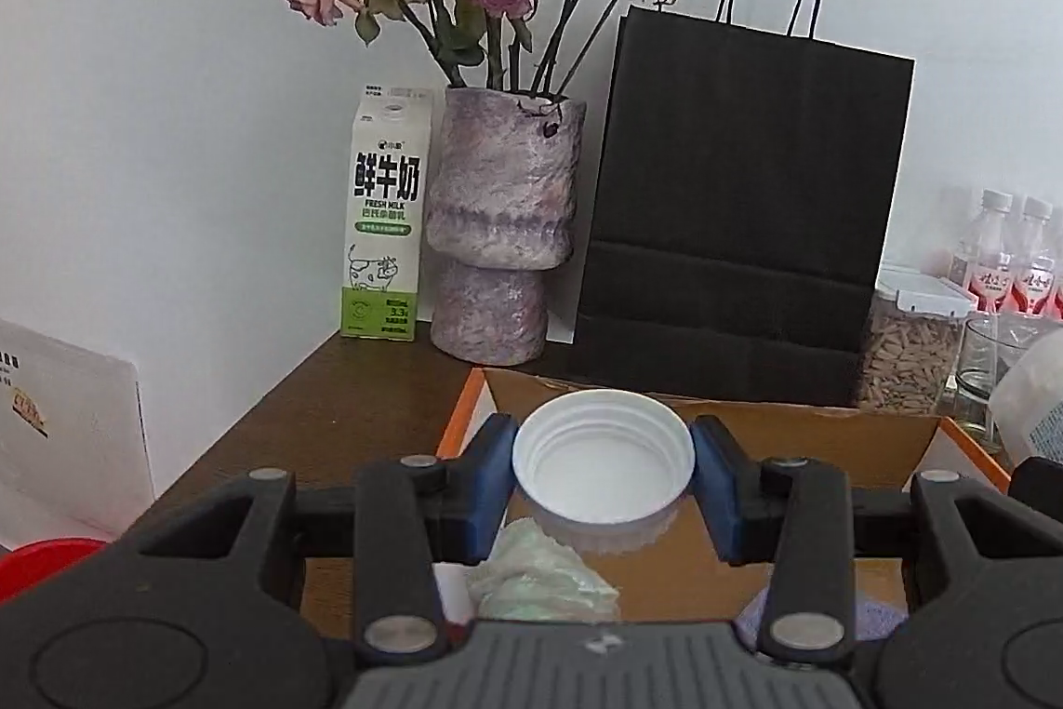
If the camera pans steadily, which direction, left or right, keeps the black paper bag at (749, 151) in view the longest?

right

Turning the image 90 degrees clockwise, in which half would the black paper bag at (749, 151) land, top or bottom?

bottom

